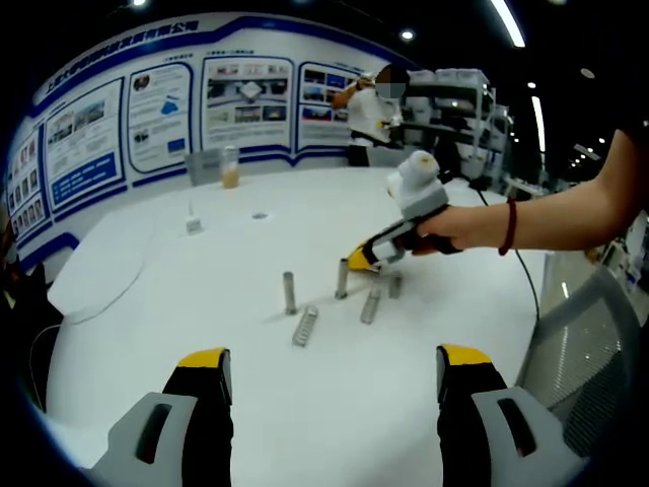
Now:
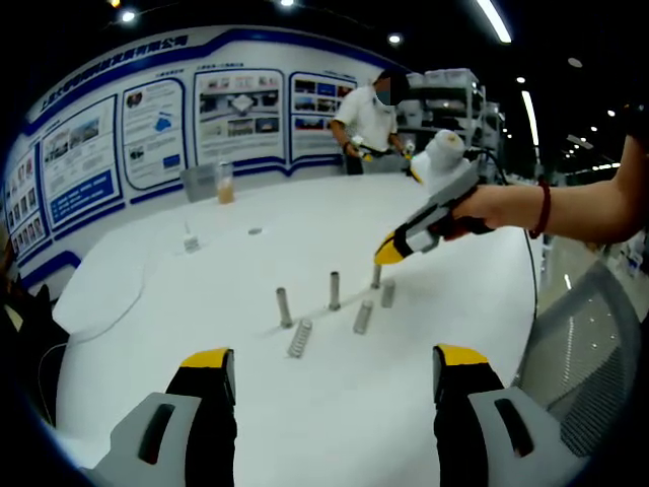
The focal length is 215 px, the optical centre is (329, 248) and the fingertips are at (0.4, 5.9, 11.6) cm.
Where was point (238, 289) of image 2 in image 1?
[241, 273]
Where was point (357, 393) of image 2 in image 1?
[363, 385]
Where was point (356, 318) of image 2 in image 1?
[363, 307]
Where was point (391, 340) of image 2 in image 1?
[399, 333]
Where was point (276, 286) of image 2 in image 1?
[283, 270]
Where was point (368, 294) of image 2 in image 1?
[376, 284]
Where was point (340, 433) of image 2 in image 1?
[344, 428]
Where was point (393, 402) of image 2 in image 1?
[399, 396]
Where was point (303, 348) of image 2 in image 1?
[309, 336]
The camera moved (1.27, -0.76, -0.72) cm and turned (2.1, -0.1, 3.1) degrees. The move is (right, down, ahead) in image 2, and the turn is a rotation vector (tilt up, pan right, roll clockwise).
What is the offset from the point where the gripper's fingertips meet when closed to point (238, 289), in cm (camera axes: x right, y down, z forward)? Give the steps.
Same point in image 1: (241, 273)
Lens distortion: small
With the camera's turn undone = (241, 273) rotated by (-2.1, 0.1, -3.1) degrees = (243, 286)
Parallax in x = 243 − 238 = 5 px, too small to triangulate
Depth by eye ≈ 32.9 cm
Right of the camera ≈ -15.0 cm
Down from the camera ≈ 6.8 cm
From the fingertips = (right, down, depth) − fingertips = (-15.0, 6.8, 32.9) − (0.4, 5.9, 11.6) = (-15.4, 0.9, 21.3) cm
Would closing now pinch that exact spot? no
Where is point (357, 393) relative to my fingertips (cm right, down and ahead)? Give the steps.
Same point in image 1: (363, 385)
Lens distortion: too large to triangulate
Depth by eye ≈ 18.0 cm
Right of the camera ≈ 2.8 cm
Down from the camera ≈ 14.5 cm
From the fingertips = (right, down, depth) − fingertips = (2.8, 14.5, 18.0) − (0.4, 5.9, 11.6) = (2.4, 8.6, 6.4) cm
Would closing now pinch that exact spot? no
